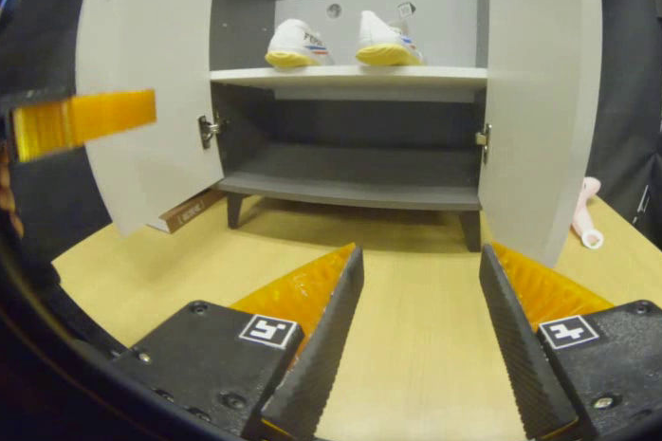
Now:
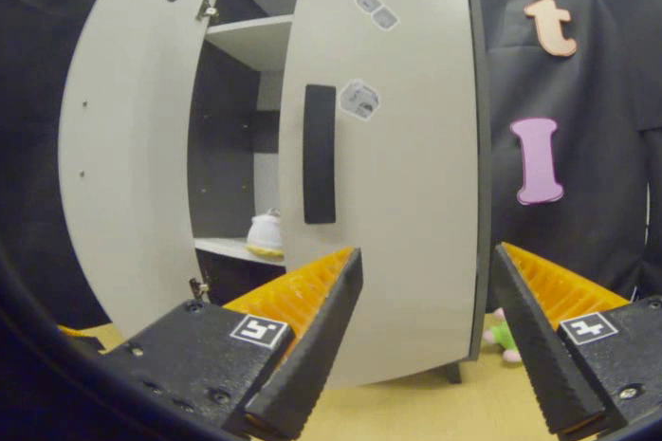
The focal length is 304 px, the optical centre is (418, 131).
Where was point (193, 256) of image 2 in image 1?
[207, 91]
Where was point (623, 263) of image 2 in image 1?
[638, 150]
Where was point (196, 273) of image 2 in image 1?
[207, 111]
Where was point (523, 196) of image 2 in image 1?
hidden
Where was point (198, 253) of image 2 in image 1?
[213, 86]
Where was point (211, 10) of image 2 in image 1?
out of view
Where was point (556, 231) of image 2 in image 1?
hidden
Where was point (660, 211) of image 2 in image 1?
out of view
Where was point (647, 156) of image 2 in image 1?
out of view
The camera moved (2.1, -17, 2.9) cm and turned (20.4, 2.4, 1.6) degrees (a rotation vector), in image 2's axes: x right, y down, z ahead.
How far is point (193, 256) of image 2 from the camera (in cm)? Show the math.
In image 1: (207, 91)
Lens distortion: too large to triangulate
Estimated depth ≈ 38.8 cm
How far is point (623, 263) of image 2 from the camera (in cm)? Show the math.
In image 1: (638, 150)
Lens distortion: too large to triangulate
Estimated depth ≈ 81.4 cm
